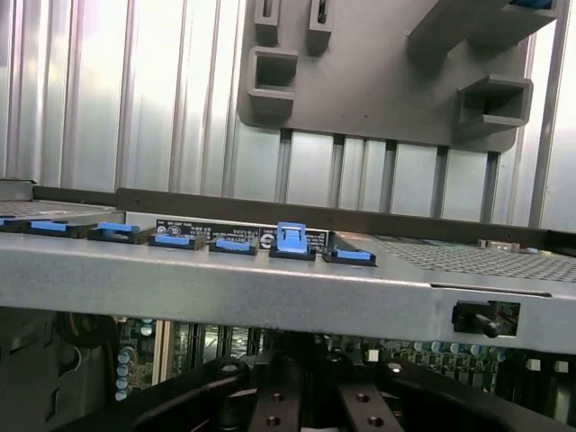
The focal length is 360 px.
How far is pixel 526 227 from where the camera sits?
27.8 centimetres

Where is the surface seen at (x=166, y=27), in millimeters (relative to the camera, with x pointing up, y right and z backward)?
(143, -90, -261)

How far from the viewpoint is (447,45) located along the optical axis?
248mm

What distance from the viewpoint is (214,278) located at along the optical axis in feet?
0.322

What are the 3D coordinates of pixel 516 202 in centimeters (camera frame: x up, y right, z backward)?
(1.4, 18.1, -27.7)

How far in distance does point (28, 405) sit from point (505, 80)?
1.081ft

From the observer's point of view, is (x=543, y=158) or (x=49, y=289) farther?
(x=543, y=158)

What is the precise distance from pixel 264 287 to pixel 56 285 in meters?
0.057

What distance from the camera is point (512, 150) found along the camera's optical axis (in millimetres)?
275

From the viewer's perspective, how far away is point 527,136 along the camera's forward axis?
27.5cm

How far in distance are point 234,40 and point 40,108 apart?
0.501 feet

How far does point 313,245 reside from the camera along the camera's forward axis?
0.828 ft

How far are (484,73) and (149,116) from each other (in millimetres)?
254

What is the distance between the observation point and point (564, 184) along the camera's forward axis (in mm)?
277

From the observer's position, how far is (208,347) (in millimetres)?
253

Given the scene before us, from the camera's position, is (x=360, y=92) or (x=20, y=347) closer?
(x=20, y=347)

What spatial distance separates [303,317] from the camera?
0.099 metres

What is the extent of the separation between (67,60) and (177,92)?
0.084 m

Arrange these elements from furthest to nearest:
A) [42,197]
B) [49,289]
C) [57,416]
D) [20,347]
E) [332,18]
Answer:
1. [42,197]
2. [332,18]
3. [57,416]
4. [20,347]
5. [49,289]

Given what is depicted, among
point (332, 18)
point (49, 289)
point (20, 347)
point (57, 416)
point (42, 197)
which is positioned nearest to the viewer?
point (49, 289)

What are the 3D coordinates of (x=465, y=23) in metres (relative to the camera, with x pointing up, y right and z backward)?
(0.123, 0.112, -0.219)

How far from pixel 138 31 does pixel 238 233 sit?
168 mm
